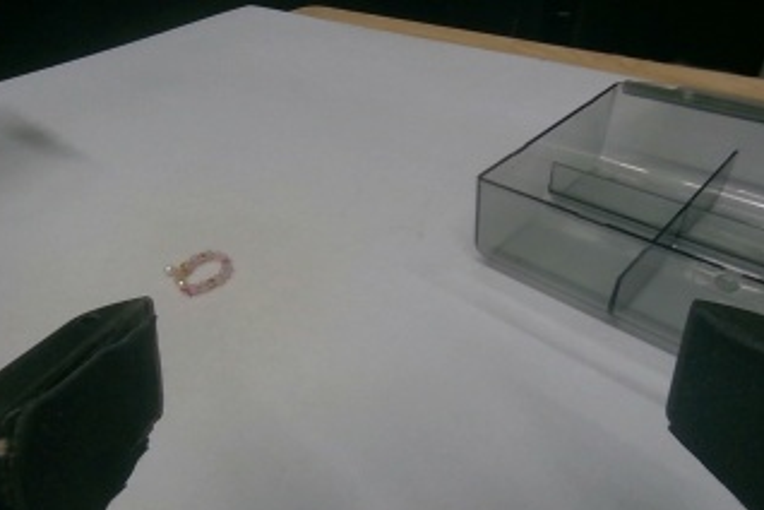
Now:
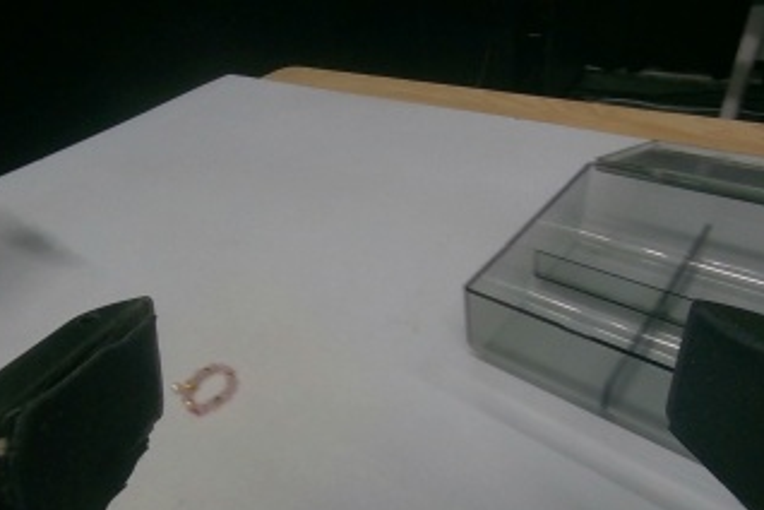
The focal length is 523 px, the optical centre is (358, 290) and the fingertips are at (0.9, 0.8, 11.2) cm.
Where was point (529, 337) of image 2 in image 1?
[539, 245]
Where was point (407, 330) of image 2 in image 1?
[411, 235]
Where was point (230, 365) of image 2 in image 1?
[227, 254]
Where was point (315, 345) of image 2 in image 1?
[316, 242]
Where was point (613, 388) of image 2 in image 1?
[620, 294]
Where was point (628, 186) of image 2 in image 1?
[654, 108]
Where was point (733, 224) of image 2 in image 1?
[761, 153]
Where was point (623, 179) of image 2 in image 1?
[650, 102]
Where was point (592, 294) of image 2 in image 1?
[606, 210]
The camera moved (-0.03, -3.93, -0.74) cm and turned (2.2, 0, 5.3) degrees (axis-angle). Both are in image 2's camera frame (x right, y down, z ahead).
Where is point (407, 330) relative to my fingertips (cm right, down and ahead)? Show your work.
Match in image 1: (411, 235)
Lens distortion: small
Corrected for the turn = (411, 235) rotated by (-2.2, 0, -5.3) degrees = (406, 251)
Parallax in y = 251 - 330 = -79 px
Pixels from centre = 251 - 290 = -39 px
Depth = (focal length * move down - pixels from centre * move ahead) / parallax = (523 * (-3.93) - (-39) * (-0.74)) / (-79) = (-2055.39 - 28.86) / (-79) = -2084.25 / (-79) = 26.4 cm
Right of the camera = (x - centre x) * depth / focal length = (407 - 358) * 26.4 / 523 = 2.5 cm
Down from the camera = (y - centre y) * depth / focal length = (330 - 290) * 26.4 / 523 = 2.0 cm
From the fingertips = (right, down, depth) - fingertips = (2.5, 2.0, 26.4) - (0.9, 0.8, 11.2) = (1.6, 1.2, 15.2) cm
If I closed now, would that point be between the fingertips? no
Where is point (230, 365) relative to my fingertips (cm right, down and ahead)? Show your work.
Match in image 1: (227, 254)
Lens distortion: small
Corrected for the turn = (227, 254) rotated by (-2.2, 0, -5.3) degrees = (225, 286)
Parallax in y = 286 - 365 = -79 px
Pixels from centre = 286 - 290 = -4 px
Depth = (focal length * move down - pixels from centre * move ahead) / parallax = (523 * (-3.93) - (-4) * (-0.74)) / (-79) = (-2055.39 - 2.96) / (-79) = -2058.35 / (-79) = 26.1 cm
Right of the camera = (x - centre x) * depth / focal length = (230 - 358) * 26.1 / 523 = -6.4 cm
Down from the camera = (y - centre y) * depth / focal length = (365 - 290) * 26.1 / 523 = 3.7 cm
From the fingertips = (right, down, depth) - fingertips = (-6.4, 3.7, 26.1) - (0.9, 0.8, 11.2) = (-7.3, 2.9, 14.9) cm
If I closed now, would that point be between the fingertips? no
